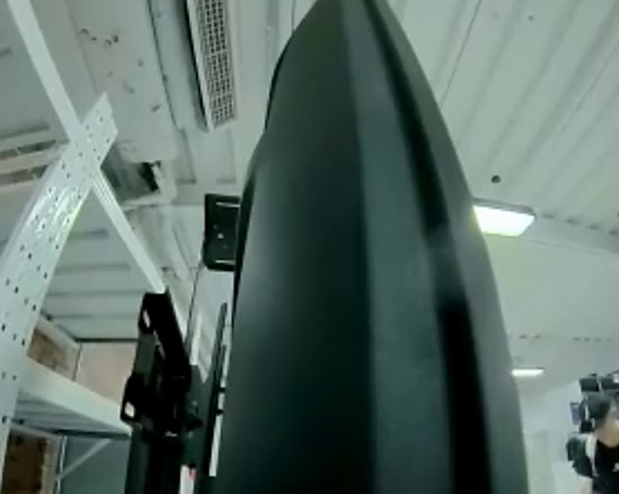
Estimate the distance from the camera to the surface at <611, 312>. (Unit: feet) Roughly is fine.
11
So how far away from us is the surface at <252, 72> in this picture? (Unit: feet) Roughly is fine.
5
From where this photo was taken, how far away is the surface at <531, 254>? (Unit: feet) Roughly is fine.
8
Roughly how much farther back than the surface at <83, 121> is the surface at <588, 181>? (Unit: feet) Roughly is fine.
4
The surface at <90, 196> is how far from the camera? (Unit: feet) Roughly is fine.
2
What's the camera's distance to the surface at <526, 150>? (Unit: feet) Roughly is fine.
6
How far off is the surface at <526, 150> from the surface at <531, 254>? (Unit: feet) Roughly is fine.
4
